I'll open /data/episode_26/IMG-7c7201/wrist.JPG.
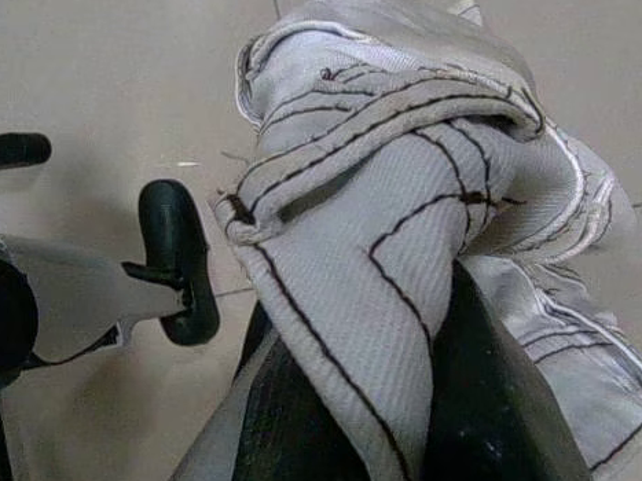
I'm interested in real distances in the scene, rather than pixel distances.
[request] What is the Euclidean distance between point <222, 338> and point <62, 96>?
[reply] About 334 millimeters
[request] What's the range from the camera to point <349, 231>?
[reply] About 63 millimeters
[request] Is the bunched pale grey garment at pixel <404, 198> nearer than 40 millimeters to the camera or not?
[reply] No
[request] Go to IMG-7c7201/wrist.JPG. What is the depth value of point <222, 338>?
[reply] About 658 millimeters
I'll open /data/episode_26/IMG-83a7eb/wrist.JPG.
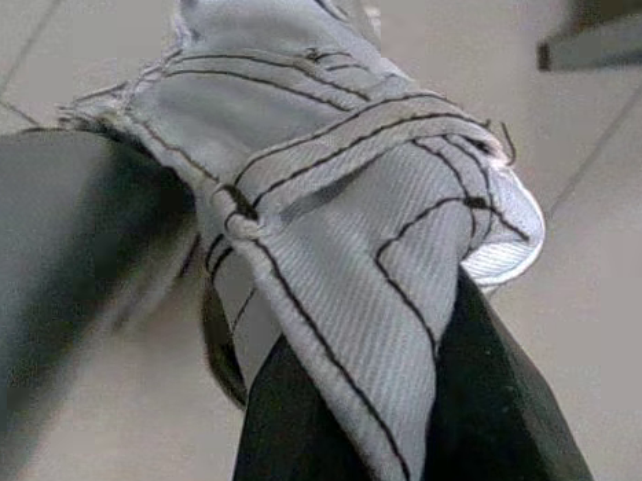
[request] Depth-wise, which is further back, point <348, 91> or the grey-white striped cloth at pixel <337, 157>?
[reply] Point <348, 91>
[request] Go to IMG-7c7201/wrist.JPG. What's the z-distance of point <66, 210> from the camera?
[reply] About 651 millimeters
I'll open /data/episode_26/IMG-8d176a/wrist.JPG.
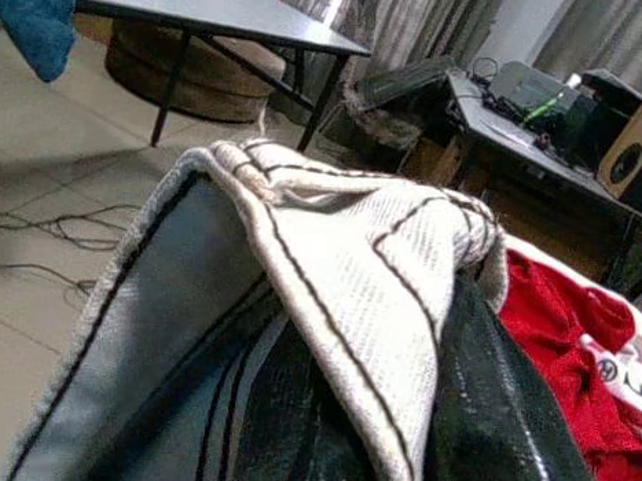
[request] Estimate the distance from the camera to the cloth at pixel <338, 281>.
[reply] About 68 millimeters
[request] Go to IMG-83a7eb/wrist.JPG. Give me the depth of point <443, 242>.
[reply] About 66 millimeters
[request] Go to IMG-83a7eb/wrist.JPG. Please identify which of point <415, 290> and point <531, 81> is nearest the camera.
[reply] Point <415, 290>
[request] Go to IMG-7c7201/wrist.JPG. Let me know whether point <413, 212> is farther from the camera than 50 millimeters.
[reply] Yes
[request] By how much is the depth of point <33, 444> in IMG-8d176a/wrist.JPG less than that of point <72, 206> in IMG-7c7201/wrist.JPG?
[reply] 530 millimeters
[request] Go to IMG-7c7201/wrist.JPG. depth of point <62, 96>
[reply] About 630 millimeters
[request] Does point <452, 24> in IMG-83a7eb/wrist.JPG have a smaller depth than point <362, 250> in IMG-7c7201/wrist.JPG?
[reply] No
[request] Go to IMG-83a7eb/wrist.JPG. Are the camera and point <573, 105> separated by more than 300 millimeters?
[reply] Yes
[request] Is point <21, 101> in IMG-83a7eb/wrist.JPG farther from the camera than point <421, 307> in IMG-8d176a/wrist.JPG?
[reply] Yes
